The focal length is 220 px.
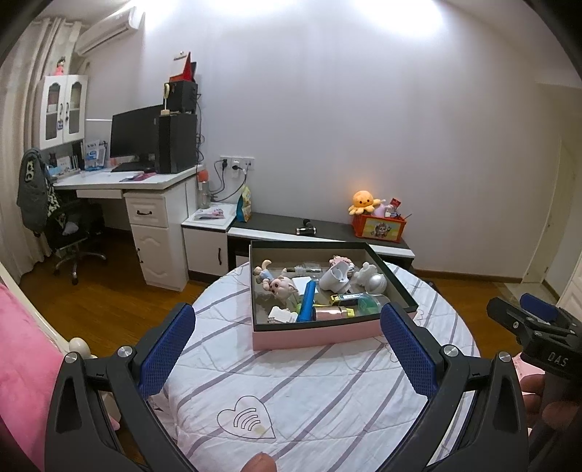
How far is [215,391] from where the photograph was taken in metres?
0.227

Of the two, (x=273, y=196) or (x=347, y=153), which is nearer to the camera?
(x=347, y=153)

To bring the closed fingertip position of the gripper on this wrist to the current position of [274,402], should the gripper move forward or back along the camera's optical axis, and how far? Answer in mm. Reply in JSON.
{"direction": "forward", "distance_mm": 96}

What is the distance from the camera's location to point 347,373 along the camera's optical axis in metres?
0.274

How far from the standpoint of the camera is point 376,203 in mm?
1337

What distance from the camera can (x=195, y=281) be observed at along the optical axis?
4.794ft

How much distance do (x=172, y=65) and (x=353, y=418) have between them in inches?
66.03

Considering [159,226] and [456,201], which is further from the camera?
[456,201]

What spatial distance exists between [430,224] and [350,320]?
164.5cm

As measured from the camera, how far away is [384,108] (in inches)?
47.37

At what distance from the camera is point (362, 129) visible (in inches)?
50.86

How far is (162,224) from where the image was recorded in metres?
1.105

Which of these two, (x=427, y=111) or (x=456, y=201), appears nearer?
(x=427, y=111)

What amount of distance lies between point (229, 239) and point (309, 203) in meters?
0.609

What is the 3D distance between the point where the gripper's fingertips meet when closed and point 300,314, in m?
0.222

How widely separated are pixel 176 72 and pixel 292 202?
1192 millimetres

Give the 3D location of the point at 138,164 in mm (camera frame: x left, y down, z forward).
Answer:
(1083, -548, 1324)

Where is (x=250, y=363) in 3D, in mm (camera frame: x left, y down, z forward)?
(49, 175, 276)

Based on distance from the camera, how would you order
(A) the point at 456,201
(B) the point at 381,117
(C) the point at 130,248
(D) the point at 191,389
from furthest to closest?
1. (C) the point at 130,248
2. (A) the point at 456,201
3. (B) the point at 381,117
4. (D) the point at 191,389

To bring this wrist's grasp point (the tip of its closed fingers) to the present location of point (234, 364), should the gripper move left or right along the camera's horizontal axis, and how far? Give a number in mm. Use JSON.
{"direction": "left", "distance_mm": 71}

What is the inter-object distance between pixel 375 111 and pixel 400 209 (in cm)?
73.7

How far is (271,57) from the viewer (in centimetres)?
111.3

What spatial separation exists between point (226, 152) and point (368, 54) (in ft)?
3.979

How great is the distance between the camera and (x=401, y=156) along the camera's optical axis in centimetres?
133.8

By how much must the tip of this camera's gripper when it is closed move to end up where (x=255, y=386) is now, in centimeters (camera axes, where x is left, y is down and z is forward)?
(3.9, 15.8, 11.4)

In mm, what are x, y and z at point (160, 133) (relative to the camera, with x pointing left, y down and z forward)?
(726, -612, 1055)

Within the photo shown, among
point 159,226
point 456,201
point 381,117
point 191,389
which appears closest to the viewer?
point 191,389
